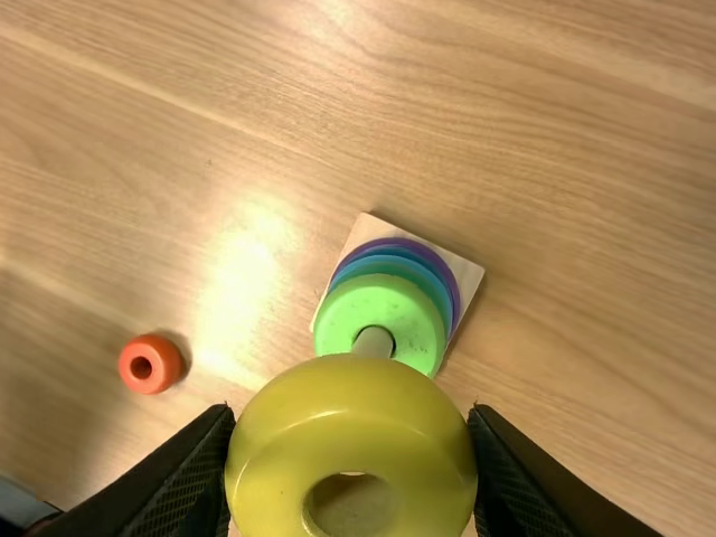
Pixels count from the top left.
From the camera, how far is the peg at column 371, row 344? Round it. 16 cm
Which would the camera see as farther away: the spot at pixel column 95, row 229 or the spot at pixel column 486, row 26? the spot at pixel column 95, row 229
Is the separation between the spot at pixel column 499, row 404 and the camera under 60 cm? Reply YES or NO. YES
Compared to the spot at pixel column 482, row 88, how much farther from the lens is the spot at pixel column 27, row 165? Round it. 6 cm
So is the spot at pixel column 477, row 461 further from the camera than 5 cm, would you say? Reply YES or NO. YES
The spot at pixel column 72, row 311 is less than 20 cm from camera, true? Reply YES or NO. NO
